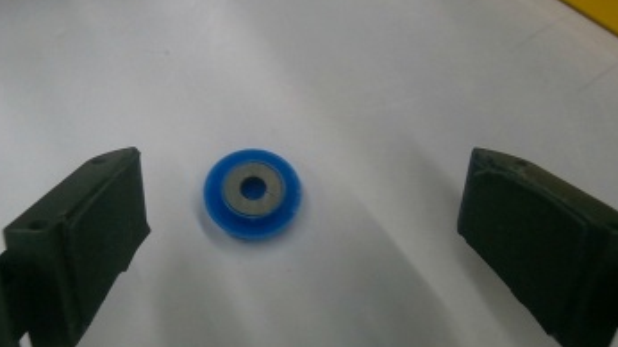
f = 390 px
As far as I can tell, the small blue disc is 12.0 cm from the camera.
To fit around the small blue disc, the fingers should spread 2.9 cm.
